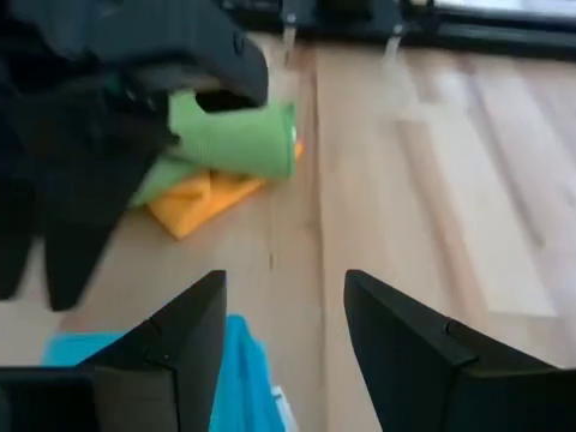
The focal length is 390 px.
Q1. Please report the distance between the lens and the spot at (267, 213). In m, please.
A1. Approximately 0.256 m.

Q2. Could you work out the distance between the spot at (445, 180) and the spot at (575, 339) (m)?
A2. Approximately 0.125 m.

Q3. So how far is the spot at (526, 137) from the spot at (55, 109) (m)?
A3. Approximately 0.355 m.

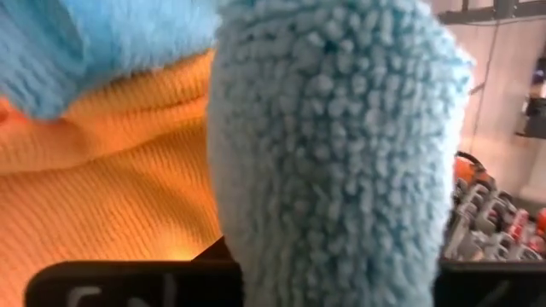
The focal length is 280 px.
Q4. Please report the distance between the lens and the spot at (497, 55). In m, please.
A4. Approximately 2.775 m.

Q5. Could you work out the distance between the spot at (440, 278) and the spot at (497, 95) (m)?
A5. Approximately 3.901 m.

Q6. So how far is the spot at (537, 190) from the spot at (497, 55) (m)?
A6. Approximately 2.149 m.

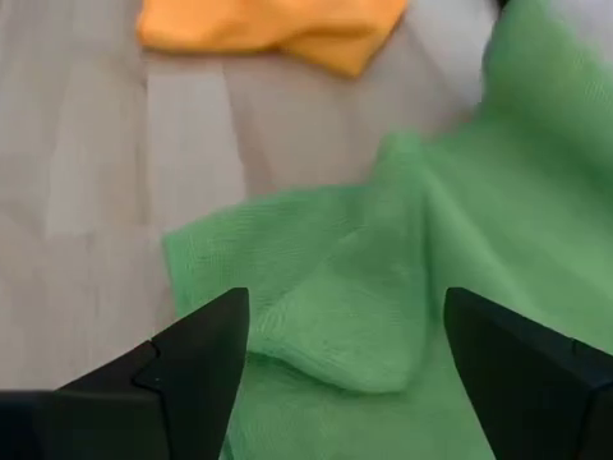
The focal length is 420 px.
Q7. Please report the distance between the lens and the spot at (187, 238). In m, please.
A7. Approximately 0.188 m.

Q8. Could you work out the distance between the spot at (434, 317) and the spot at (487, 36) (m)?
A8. Approximately 0.234 m.

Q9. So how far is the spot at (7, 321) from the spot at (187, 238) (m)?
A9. Approximately 0.075 m.

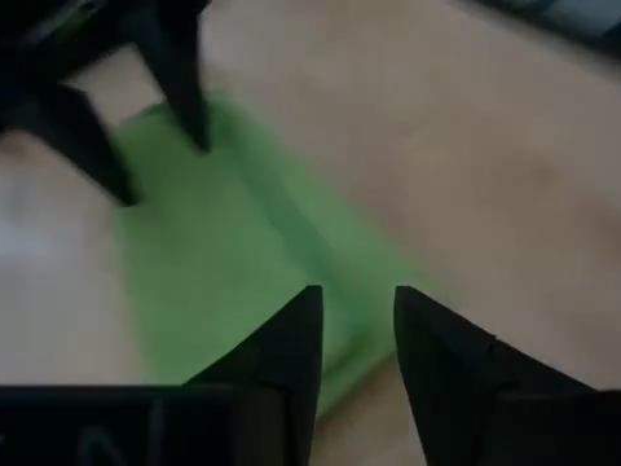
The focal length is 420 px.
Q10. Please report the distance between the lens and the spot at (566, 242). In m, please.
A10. Approximately 0.160 m.

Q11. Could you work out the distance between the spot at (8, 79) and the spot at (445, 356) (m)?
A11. Approximately 0.206 m.

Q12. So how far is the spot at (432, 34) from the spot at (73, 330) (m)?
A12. Approximately 0.276 m.

